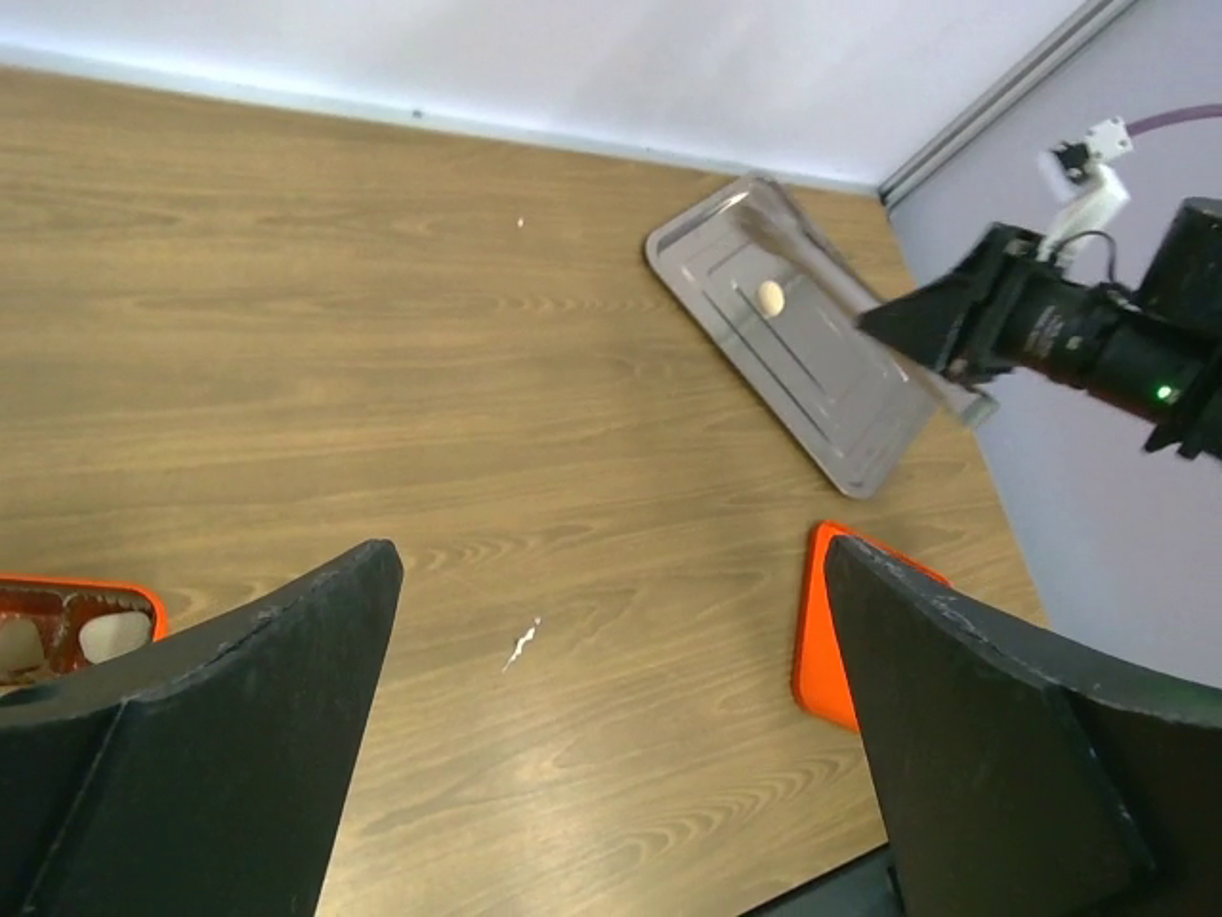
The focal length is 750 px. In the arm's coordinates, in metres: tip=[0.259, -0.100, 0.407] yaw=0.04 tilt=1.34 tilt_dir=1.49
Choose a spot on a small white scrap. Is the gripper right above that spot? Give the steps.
Small white scrap: at (527, 635)
Where the gripper would land: (345, 726)
Offset right in the image ≈ 0.120 m
Offset up in the image ≈ 0.069 m
Image right, in the arm's axes = (cos(yaw), sin(yaw)) = (cos(0.04), sin(0.04)) = (0.999, 0.040)
Image up, in the arm's axes = (-sin(yaw), cos(yaw)) = (-0.040, 0.999)
Move = offset right × image right + offset up × image up = 0.120 × (0.999, 0.040) + 0.069 × (-0.040, 0.999) = (0.117, 0.074) m
Goal = tip + move = (0.259, -0.100) + (0.117, 0.074) = (0.376, -0.026) m
Distance to move = √(0.117² + 0.074²) = 0.138 m
Lined up (within 0.02 m)? 0.138 ≥ 0.02, so no
